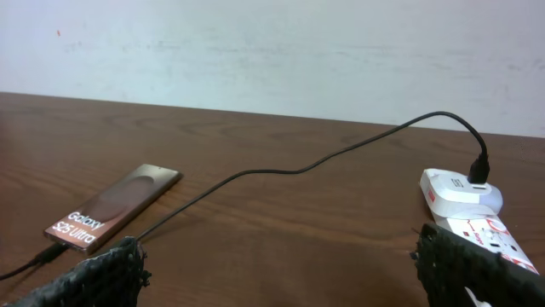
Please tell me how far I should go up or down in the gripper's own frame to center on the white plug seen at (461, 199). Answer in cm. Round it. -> The gripper should go 10 centimetres down.
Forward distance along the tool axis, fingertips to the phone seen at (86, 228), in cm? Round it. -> It's 18 centimetres.
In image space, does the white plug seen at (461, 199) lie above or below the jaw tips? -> The white plug seen at (461, 199) appears above the jaw tips in the image.
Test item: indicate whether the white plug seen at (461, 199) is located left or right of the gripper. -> It's right for the white plug seen at (461, 199).
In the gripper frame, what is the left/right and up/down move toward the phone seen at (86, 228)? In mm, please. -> Move 214 millimetres left and 142 millimetres down.
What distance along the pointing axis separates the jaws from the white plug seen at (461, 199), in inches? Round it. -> About 7 inches, forward only.
